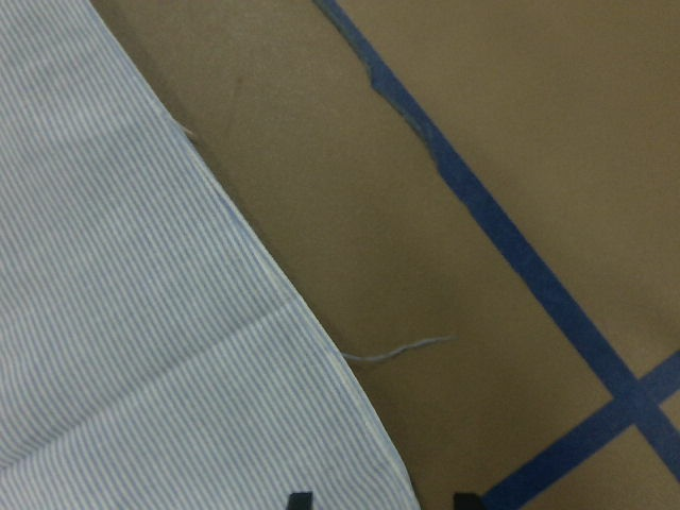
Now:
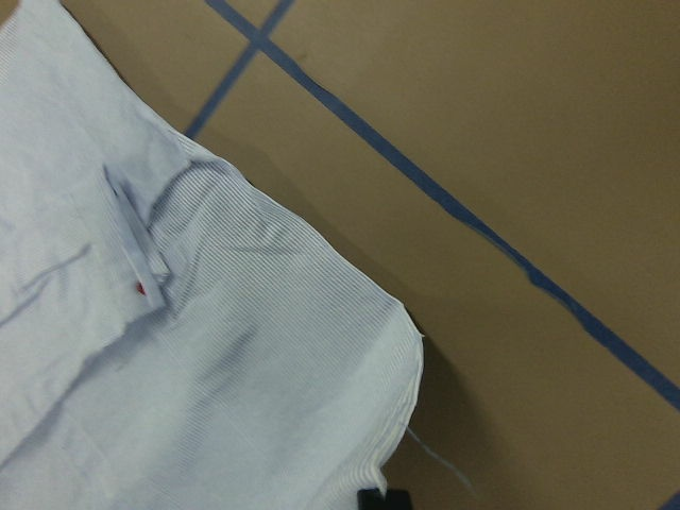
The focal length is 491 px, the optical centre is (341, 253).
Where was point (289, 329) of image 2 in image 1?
out of view
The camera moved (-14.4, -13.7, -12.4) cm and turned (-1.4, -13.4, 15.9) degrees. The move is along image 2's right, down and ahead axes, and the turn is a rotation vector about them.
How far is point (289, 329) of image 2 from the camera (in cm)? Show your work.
Same point in image 1: out of view, so can't triangulate
Depth by eye: about 31.4 cm
